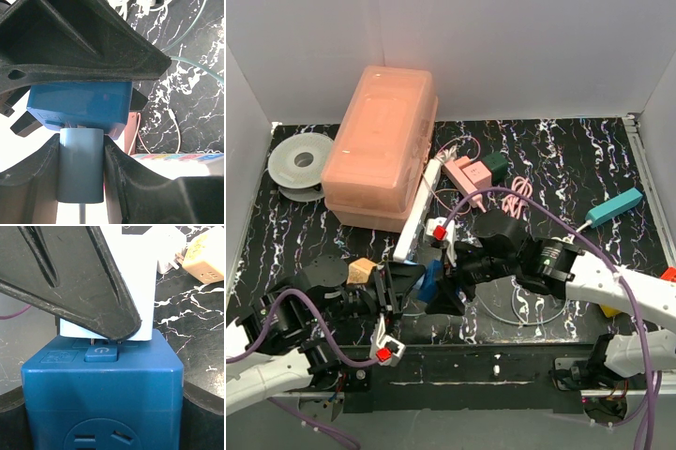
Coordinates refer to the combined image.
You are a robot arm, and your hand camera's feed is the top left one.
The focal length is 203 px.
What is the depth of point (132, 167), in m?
0.084
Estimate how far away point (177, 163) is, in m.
0.334
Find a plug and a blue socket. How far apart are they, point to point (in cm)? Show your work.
Plug: pixel (80, 173), depth ≈ 11.0 cm
Blue socket: pixel (82, 105), depth ≈ 11.2 cm
Difference across the image ≈ 3.7 cm
Depth difference = 11.2 - 11.0 = 0.2 cm
Distance = √(difference across the image² + depth difference²) = √(3.7² + 0.2²) = 3.7 cm
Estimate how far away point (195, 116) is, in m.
0.368
